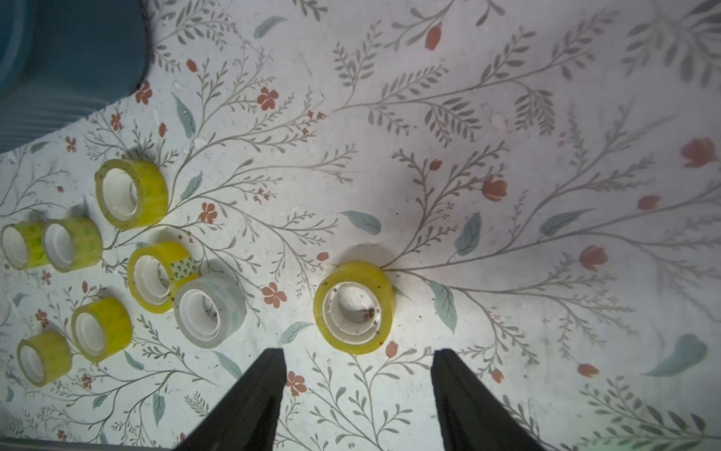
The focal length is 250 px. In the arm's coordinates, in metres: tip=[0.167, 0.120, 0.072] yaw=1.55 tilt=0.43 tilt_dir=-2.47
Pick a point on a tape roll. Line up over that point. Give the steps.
Tape roll: pixel (354, 304)
Where the gripper would land: (383, 306)
Offset right in the picture ≈ -0.023 m
Offset up in the picture ≈ -0.009 m
Picture right, in the arm's axes = (cos(yaw), sin(yaw)) = (cos(1.55), sin(1.55)) = (0.021, 1.000)
Picture up, in the arm's axes = (-sin(yaw), cos(yaw)) = (-1.000, 0.021)
Move = offset right × picture right + offset up × picture up = -0.023 × (0.021, 1.000) + (-0.009) × (-1.000, 0.021) = (0.009, -0.023) m
Target = tip + move = (0.167, 0.120) + (0.009, -0.023) = (0.176, 0.097) m
Length of the move = √(0.009² + (-0.023)²) = 0.025 m
Lined up before the move (within 0.02 m)? 0.025 ≥ 0.02, so no
